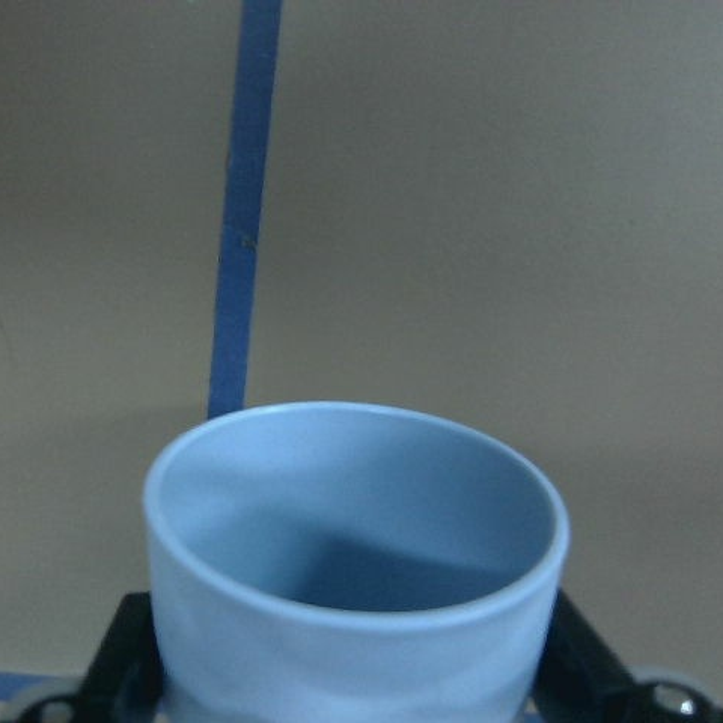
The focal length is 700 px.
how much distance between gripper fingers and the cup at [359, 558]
1.6 centimeters, roughly.
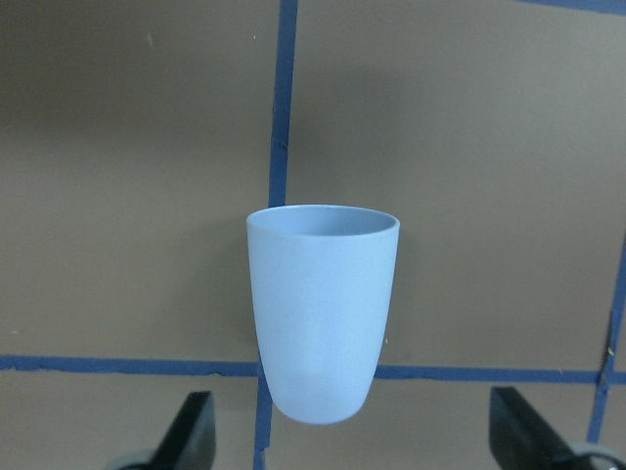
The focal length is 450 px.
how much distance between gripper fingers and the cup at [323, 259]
6.7 centimeters, roughly.
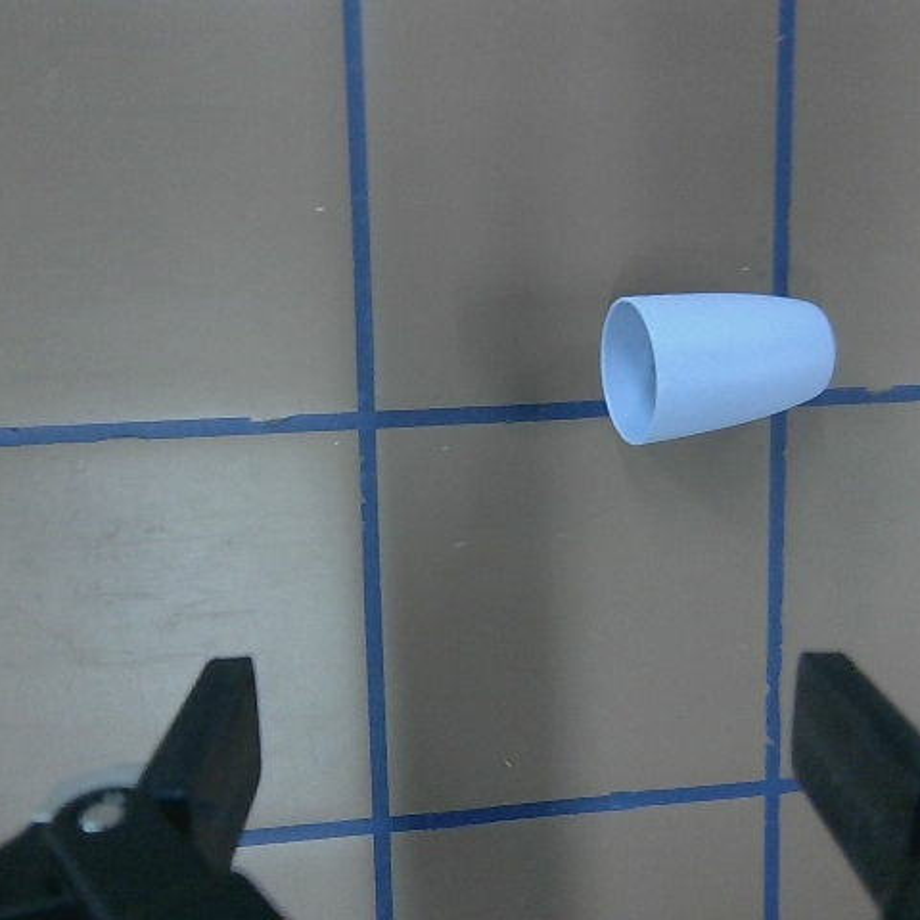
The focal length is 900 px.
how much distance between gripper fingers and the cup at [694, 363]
31.4 centimeters, roughly.
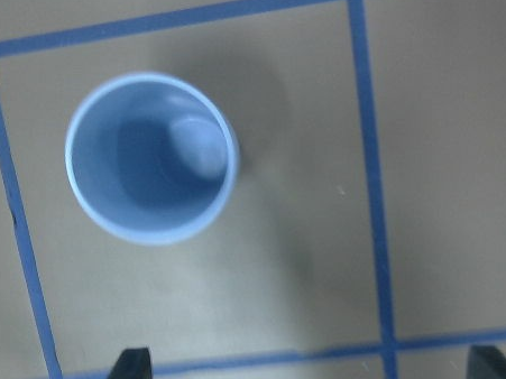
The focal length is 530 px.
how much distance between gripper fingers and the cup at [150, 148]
22.4 centimeters, roughly.
